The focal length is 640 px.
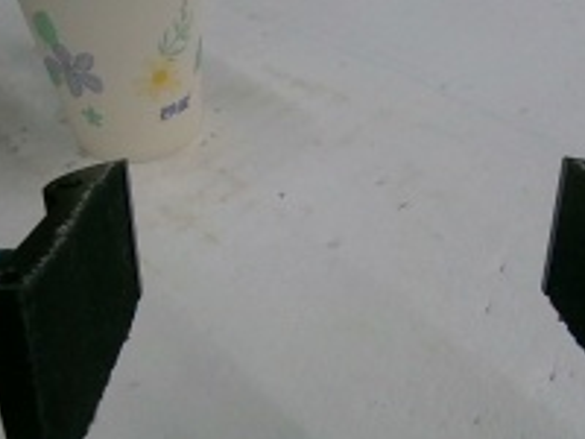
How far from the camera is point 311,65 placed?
0.308m

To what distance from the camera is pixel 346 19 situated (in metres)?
0.346

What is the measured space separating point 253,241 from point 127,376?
0.208ft

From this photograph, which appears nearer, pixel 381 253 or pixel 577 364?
pixel 577 364

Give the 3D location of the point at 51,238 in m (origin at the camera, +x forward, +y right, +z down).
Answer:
(0.085, -0.032, 0.003)

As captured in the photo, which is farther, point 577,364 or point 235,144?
point 235,144

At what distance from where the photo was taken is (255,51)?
32.0 centimetres

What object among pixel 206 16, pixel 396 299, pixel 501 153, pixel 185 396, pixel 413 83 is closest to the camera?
pixel 185 396

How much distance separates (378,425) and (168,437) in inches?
2.17

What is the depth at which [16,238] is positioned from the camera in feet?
0.721

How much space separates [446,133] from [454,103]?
0.078 ft

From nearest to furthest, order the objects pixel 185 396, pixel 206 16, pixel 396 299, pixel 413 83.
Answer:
pixel 185 396 → pixel 396 299 → pixel 413 83 → pixel 206 16

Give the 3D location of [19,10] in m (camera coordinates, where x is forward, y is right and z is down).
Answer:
(0.357, -0.153, -0.117)

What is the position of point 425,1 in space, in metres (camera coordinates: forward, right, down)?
(0.362, 0.075, -0.123)

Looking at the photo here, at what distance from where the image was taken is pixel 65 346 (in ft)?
0.277

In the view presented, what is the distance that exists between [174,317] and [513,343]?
0.333 feet

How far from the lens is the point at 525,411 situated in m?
0.169

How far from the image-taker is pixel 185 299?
19.9 cm

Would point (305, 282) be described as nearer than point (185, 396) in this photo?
No

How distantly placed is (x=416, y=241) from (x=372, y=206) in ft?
0.075

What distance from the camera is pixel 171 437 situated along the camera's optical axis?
16.4 cm

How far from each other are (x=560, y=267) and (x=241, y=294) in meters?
0.109

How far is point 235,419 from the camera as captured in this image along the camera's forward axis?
16.8cm
